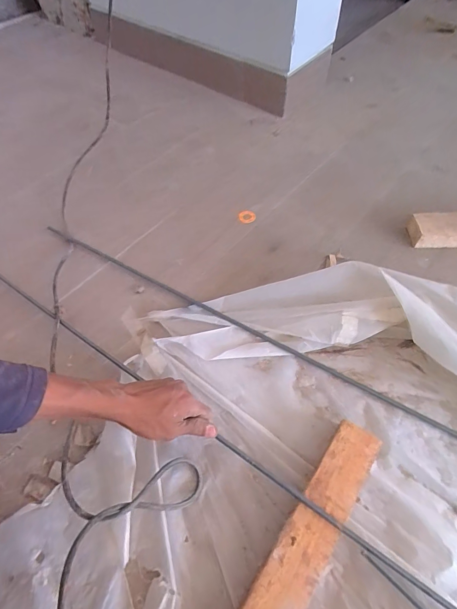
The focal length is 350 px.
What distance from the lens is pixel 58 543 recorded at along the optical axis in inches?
15.81

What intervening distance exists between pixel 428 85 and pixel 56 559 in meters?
1.312

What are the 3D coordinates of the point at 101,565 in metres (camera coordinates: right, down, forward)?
(-0.141, 0.289, 0.389)

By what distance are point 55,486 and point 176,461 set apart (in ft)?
0.508

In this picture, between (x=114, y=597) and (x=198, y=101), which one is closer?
(x=114, y=597)

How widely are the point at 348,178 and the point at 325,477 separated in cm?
60.9

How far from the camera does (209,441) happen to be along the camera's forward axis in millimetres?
458

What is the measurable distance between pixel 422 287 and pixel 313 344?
0.174 metres

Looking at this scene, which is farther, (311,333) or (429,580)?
(311,333)

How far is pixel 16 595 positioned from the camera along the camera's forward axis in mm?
374

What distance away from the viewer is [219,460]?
0.449 meters

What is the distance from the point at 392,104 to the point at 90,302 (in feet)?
2.996

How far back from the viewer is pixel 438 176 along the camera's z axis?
770 mm

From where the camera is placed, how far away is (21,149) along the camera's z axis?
911mm

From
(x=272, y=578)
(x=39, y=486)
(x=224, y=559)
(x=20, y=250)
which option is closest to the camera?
(x=272, y=578)

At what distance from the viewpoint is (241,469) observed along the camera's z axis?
0.443m

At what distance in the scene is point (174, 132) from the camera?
2.822 ft

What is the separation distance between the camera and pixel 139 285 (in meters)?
0.600

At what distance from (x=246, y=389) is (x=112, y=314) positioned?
0.820 ft

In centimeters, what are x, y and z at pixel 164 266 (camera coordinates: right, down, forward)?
(-11.4, -6.7, 62.4)

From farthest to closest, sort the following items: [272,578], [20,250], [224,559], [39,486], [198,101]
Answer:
[198,101] > [20,250] > [39,486] > [224,559] > [272,578]

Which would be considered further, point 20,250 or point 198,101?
point 198,101

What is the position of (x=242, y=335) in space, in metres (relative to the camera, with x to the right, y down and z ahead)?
(0.021, 0.047, 0.542)
